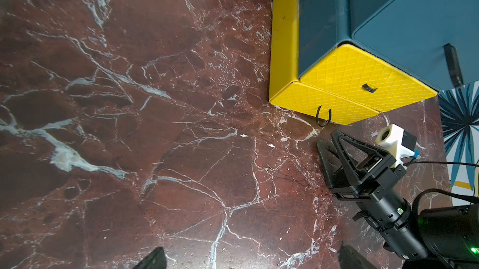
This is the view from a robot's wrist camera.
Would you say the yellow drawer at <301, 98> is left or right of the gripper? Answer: right
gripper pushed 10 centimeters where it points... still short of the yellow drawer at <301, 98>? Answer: yes
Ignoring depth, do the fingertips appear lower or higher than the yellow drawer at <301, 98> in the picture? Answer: lower
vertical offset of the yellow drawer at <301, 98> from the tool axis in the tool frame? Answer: up: 3.6 centimeters
